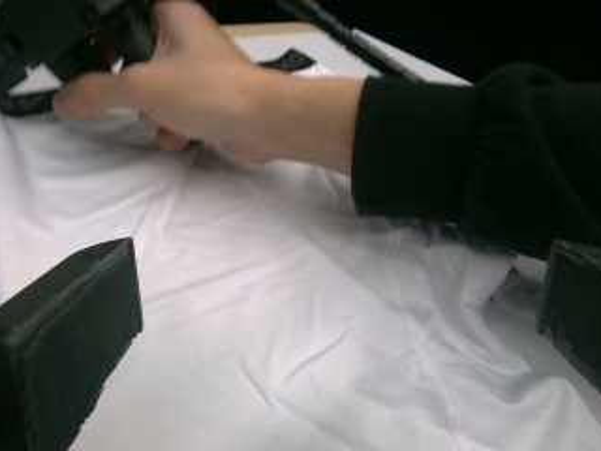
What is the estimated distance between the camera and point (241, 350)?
0.572 feet

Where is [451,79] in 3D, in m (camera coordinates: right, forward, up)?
(0.210, 0.562, 0.202)

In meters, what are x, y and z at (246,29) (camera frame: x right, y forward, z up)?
(-0.070, 0.536, 0.258)

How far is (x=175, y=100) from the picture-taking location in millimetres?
213

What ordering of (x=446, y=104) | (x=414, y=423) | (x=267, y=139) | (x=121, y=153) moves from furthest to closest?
1. (x=121, y=153)
2. (x=267, y=139)
3. (x=446, y=104)
4. (x=414, y=423)

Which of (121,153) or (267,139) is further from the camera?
(121,153)

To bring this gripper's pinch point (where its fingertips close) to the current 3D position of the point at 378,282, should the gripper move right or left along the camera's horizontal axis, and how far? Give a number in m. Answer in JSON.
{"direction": "right", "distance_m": 0.032}

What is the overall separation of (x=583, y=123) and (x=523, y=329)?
0.113 metres

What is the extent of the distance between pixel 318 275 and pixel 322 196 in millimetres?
71

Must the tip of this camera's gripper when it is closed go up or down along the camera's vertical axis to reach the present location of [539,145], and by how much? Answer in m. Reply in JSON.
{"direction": "up", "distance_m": 0.042}

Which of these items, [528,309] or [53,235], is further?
[528,309]

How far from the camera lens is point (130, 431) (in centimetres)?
14.1

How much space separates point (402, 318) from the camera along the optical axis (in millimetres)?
205

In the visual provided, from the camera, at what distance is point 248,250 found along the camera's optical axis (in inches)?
8.67

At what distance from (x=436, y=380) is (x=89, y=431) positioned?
140 mm

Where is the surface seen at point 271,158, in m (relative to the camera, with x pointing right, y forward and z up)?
(-0.017, 0.237, 0.039)

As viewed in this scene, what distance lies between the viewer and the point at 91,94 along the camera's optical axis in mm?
224

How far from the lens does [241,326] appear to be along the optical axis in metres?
0.184

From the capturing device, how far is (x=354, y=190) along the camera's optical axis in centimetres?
21.5

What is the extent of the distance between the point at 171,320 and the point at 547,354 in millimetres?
192

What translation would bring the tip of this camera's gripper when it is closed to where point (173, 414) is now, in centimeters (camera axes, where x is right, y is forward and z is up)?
(-5.7, 3.5, -6.2)

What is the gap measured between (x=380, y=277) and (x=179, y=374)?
0.115 metres

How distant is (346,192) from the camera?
275 mm

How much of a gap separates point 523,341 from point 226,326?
0.158 m

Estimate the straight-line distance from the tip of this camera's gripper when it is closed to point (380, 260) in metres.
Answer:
0.125

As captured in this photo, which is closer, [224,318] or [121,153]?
[224,318]

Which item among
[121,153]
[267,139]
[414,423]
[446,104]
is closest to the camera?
[414,423]
